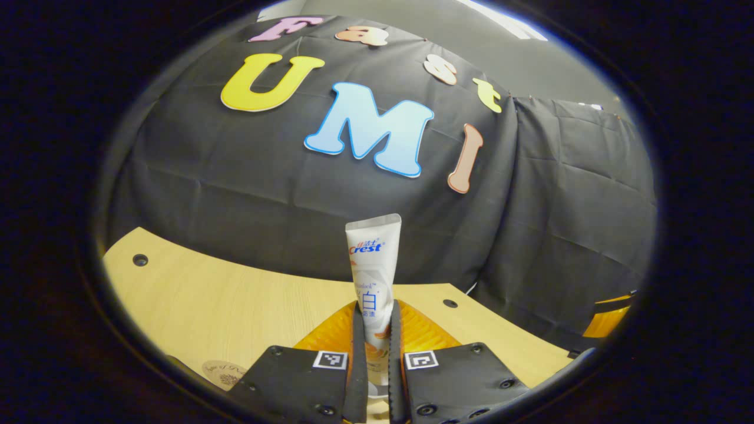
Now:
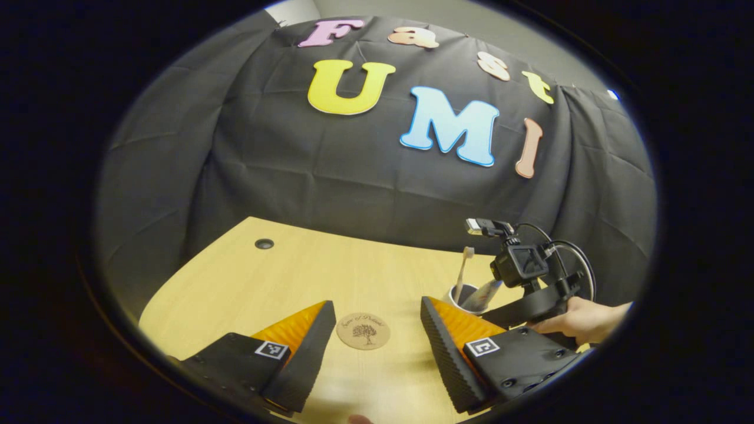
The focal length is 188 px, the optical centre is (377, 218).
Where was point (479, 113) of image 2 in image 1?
[409, 115]
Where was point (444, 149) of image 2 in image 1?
[358, 155]
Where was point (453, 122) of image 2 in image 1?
[375, 122]
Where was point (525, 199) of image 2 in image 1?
[459, 218]
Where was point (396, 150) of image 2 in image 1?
[298, 154]
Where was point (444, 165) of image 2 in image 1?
[357, 174]
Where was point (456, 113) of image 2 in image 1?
[380, 113]
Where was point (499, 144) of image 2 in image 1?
[430, 152]
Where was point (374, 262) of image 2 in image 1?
[252, 301]
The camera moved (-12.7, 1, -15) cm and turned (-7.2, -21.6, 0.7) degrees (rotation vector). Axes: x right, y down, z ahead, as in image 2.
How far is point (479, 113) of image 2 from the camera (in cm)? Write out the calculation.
In image 1: (409, 115)
Lens distortion: too large to triangulate
Depth ≈ 63.7 cm
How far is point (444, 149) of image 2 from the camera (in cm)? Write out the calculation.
In image 1: (358, 155)
Lens distortion: too large to triangulate
Depth ≈ 69.8 cm
